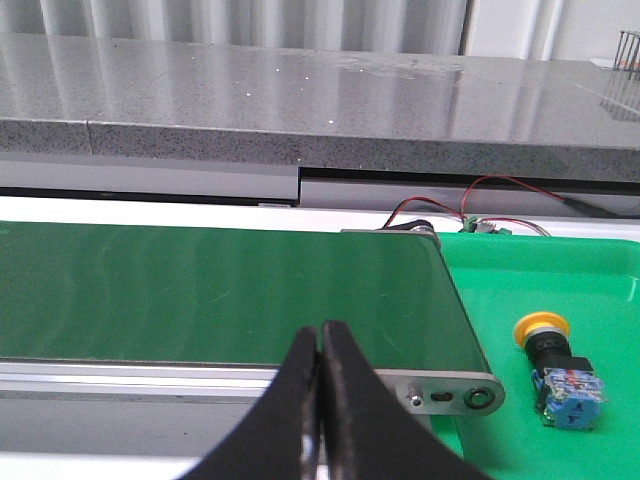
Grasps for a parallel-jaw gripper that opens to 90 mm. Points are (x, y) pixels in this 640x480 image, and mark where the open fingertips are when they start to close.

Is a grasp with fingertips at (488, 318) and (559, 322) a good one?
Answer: No

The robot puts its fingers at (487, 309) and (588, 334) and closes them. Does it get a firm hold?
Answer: No

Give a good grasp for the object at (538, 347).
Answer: [[500, 337], [613, 425]]

